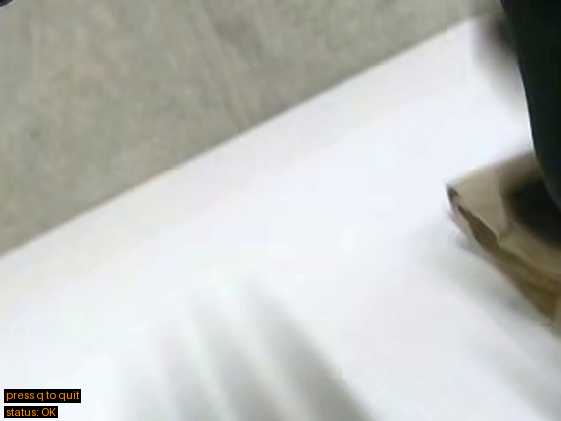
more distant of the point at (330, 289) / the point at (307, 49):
the point at (307, 49)
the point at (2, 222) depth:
59.3 centimeters
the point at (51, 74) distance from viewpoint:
57.8 centimeters
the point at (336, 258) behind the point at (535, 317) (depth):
9.2 centimeters
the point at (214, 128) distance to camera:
62.5 centimeters
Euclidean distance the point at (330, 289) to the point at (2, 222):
36.3 centimeters
